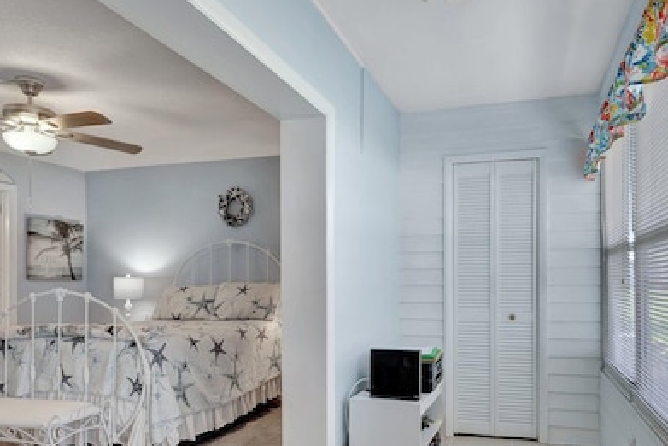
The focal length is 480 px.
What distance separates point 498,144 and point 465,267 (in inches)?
37.7

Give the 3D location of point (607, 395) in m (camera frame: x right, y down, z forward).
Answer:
(1.76, 1.11, 2.77)

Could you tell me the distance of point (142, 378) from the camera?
3.11 m

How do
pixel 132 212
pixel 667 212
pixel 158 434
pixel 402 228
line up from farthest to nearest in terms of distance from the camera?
pixel 132 212 > pixel 402 228 > pixel 158 434 > pixel 667 212

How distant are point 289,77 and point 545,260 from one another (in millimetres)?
2260

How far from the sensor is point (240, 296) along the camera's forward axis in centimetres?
481

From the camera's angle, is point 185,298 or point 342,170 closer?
point 342,170

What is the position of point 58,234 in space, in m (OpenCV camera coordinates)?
(-3.00, 0.18, 5.71)

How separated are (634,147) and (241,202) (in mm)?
3967

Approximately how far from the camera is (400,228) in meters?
3.74

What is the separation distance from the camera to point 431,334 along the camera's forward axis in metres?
3.56

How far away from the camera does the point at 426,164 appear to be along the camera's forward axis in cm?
374

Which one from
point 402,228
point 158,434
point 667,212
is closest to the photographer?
point 667,212

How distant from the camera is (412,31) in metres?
2.63

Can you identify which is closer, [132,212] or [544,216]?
[544,216]

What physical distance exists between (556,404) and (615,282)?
3.41 ft

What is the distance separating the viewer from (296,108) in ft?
7.78

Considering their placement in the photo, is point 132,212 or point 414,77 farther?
point 132,212

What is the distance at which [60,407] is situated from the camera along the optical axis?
2.85 m

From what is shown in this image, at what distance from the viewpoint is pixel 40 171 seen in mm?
5641

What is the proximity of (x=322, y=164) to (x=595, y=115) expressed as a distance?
2158mm

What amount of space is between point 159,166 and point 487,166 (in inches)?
153

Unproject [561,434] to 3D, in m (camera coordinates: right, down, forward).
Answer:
(1.63, 1.52, 3.11)
